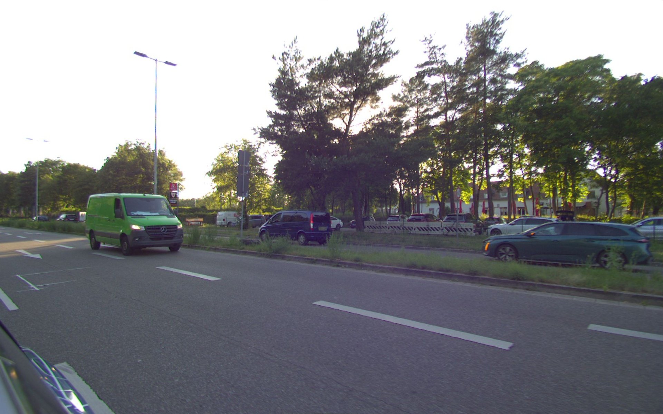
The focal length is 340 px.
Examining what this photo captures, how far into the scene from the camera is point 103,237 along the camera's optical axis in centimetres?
1383

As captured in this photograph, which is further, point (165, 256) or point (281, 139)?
point (281, 139)

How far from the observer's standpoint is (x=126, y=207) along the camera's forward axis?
49.0ft

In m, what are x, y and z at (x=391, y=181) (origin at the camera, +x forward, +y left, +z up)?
(21.39, -4.07, 1.47)

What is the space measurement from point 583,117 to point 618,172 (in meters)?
7.24

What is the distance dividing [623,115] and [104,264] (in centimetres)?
3723

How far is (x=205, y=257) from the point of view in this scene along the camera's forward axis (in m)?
12.0

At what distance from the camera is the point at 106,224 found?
13.7 m

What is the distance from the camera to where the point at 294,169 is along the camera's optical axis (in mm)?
26496

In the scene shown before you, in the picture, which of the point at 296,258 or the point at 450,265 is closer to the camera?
the point at 450,265

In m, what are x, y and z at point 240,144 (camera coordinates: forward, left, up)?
(34.46, 8.62, 5.94)

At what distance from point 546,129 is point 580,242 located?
23.9m

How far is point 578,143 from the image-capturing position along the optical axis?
97.9 feet

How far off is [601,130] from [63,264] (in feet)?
117

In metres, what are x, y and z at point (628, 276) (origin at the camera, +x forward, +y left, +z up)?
(5.99, -5.25, -1.19)

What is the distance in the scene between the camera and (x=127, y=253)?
541 inches

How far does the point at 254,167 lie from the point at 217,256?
2661cm

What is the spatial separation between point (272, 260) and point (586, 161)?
28666mm

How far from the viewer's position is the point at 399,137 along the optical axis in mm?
24003

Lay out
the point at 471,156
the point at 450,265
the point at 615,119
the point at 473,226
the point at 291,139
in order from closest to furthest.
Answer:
1. the point at 450,265
2. the point at 291,139
3. the point at 473,226
4. the point at 615,119
5. the point at 471,156

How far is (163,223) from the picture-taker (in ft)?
46.0

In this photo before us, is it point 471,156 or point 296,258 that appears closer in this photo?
point 296,258

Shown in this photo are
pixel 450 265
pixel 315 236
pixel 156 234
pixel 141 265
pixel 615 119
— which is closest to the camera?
pixel 450 265
